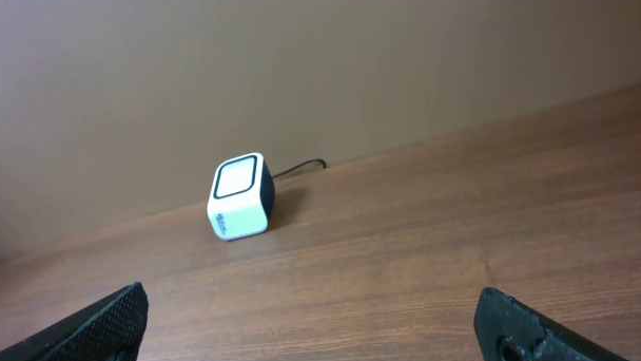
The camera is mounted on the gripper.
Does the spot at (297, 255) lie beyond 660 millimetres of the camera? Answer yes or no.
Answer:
no
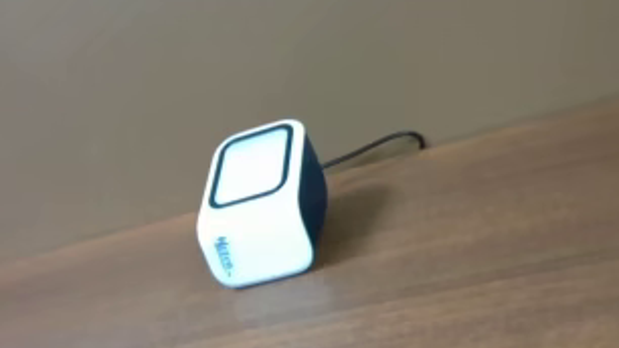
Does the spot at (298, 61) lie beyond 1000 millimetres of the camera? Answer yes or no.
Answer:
no
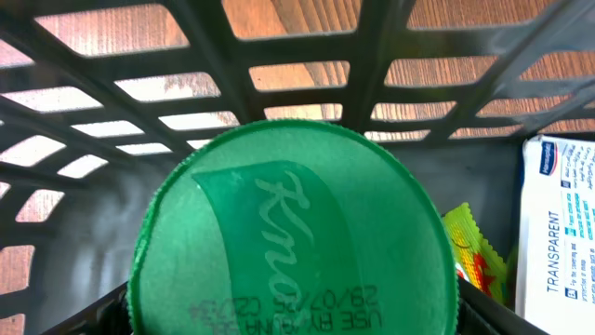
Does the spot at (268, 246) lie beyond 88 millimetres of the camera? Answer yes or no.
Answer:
no
